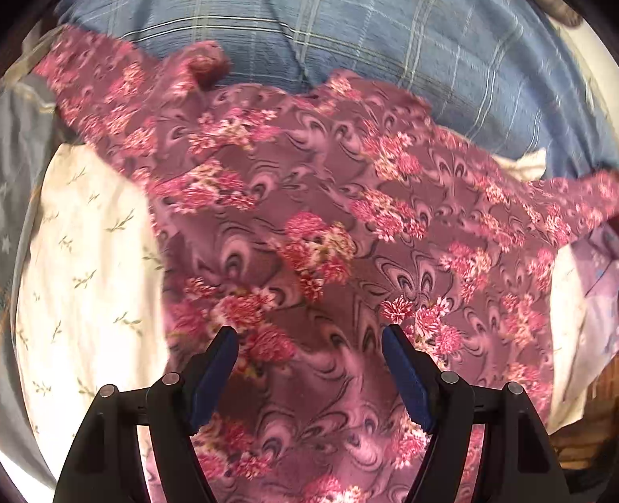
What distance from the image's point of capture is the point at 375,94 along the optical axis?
0.974ft

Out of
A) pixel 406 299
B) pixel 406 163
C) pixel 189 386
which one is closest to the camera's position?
pixel 189 386

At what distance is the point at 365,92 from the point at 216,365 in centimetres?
36.6

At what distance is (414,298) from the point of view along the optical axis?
19.9 centimetres

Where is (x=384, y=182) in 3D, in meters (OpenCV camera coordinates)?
(0.081, -0.076, 0.252)

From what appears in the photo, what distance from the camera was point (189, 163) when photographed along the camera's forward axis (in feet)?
0.65

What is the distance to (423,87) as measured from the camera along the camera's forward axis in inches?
13.37

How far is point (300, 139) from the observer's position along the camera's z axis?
240mm

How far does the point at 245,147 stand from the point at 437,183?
235 millimetres

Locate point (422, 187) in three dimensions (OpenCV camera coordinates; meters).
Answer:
(0.136, -0.078, 0.268)

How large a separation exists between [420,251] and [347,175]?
4.15 inches

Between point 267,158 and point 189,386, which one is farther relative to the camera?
point 267,158

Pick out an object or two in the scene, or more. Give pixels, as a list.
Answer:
- cream sheet [84,271]
- blue plaid bedspread [387,44]
- floral cloth [307,239]

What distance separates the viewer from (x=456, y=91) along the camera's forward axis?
340 mm

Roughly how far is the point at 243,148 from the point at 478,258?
0.29 m

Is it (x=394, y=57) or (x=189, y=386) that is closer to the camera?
(x=189, y=386)

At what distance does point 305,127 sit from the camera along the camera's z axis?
0.25m

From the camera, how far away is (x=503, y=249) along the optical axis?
26.3cm
